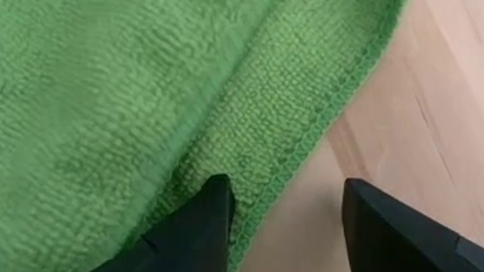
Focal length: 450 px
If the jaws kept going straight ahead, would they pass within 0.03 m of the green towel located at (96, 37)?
no
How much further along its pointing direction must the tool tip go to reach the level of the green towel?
Approximately 0.010 m.
